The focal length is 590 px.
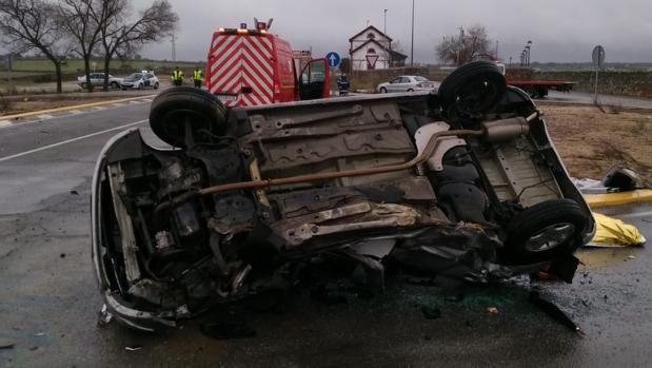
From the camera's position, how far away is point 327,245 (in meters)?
3.35

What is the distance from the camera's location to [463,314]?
3877mm

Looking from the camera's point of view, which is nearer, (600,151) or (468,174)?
(468,174)

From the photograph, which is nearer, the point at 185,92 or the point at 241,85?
the point at 185,92

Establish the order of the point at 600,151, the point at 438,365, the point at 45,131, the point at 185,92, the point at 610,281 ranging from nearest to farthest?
the point at 438,365 → the point at 185,92 → the point at 610,281 → the point at 600,151 → the point at 45,131

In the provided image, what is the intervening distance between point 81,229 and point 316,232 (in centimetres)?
337

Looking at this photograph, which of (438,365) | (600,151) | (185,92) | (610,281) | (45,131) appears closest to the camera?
(438,365)

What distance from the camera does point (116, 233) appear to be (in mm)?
3699

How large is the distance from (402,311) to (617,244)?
2668 mm

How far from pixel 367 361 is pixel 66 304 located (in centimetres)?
211

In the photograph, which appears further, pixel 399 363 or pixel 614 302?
pixel 614 302

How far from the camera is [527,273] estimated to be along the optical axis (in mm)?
4074

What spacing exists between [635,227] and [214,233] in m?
4.68

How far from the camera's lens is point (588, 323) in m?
3.78

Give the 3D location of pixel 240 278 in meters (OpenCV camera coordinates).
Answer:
(-0.49, 0.54, 3.37)

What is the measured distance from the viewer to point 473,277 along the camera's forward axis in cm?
406

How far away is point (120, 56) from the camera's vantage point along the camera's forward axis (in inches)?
1622

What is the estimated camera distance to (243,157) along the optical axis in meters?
3.80

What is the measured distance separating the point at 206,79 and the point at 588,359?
9.13 metres

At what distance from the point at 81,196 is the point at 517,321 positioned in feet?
17.8

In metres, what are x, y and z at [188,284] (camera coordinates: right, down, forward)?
(-0.81, 0.59, 3.45)

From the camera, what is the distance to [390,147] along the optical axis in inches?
167

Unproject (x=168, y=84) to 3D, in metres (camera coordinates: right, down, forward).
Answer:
(-12.58, -7.88, 46.88)
